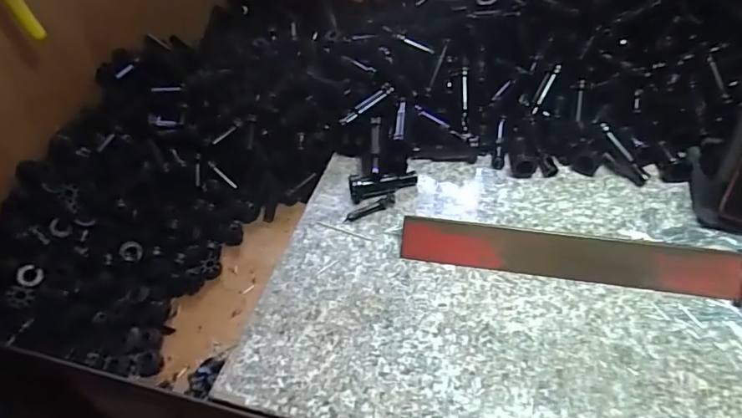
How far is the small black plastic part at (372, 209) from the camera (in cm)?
44.8
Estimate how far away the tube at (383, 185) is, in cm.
46.8
